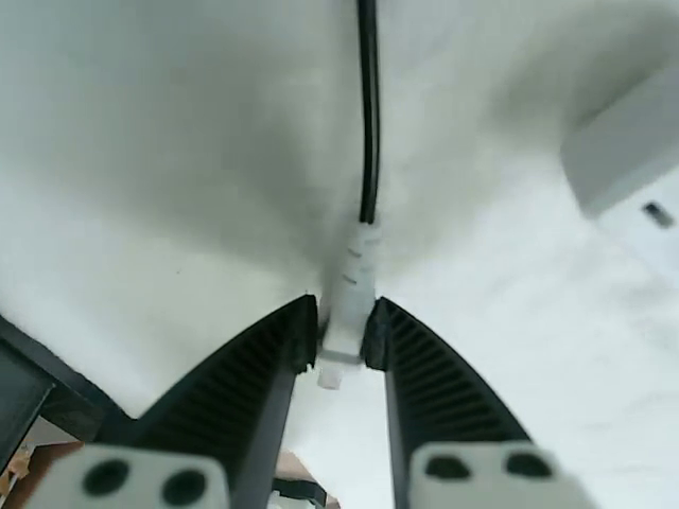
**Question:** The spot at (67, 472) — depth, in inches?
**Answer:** 2.8

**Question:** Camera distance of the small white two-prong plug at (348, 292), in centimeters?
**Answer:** 12.2

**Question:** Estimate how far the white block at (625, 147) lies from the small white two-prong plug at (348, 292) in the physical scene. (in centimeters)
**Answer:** 6.7

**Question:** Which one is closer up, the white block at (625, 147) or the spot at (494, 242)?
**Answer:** white block at (625, 147)

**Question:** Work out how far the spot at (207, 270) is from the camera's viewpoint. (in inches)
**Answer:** 5.5

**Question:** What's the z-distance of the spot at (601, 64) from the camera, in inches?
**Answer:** 3.5

